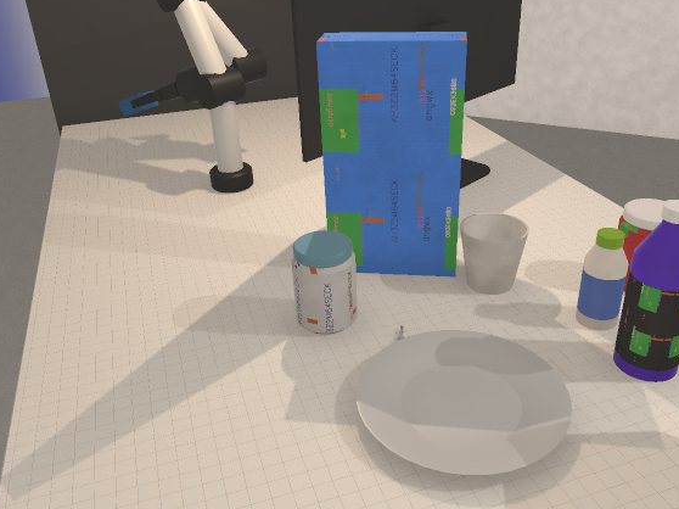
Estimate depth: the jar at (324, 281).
Approximately 754 mm
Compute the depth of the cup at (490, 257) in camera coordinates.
Approximately 821 mm
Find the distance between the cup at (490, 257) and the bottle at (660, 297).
Approximately 220 mm
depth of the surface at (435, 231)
Approximately 871 mm
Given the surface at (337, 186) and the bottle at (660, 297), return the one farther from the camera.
The surface at (337, 186)
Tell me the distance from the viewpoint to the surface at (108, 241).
Approximately 1040 mm
